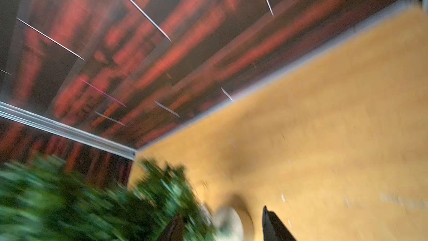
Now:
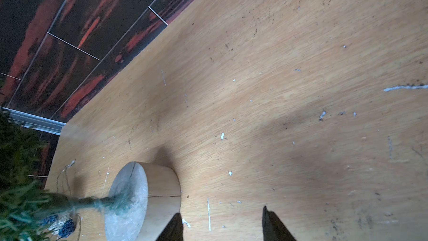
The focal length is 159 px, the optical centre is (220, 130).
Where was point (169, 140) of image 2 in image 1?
[242, 191]
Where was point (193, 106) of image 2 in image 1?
[259, 171]
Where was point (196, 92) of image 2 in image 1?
[261, 161]
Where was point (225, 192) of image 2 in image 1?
hidden
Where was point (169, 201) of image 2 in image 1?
[250, 233]
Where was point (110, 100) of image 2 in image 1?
[184, 145]
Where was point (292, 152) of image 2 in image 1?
[329, 219]
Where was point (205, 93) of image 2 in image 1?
[268, 164]
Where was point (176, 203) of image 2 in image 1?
[252, 235]
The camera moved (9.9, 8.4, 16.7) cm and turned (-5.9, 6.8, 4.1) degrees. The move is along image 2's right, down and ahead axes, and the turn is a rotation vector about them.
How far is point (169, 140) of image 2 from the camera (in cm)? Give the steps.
Match in image 1: (242, 191)
Lens distortion: small
Without the rotation = (242, 191) rotated by (5.9, -6.8, -4.1) degrees = (226, 171)
Shift in x = 226 - 169 = 57 px
Pixels from centre = 226 - 220 = 6 px
Depth = (focal length × move right - pixels from centre × move ahead) / shift = (159 × 9.9 - 6 × 16.7) / 57 = (1574.1 - 100.2) / 57 = 1473.9 / 57 = 25.9 cm
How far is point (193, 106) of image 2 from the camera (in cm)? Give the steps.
Match in image 1: (259, 171)
Lens distortion: small
Without the rotation = (259, 171) rotated by (5.9, -6.8, -4.1) degrees = (241, 151)
Shift in x = 241 - 193 = 48 px
Pixels from centre = 241 - 220 = 21 px
Depth = (focal length × move right - pixels from centre × move ahead) / shift = (159 × 9.9 - 21 × 16.7) / 48 = (1574.1 - 350.7) / 48 = 1223.4 / 48 = 25.5 cm
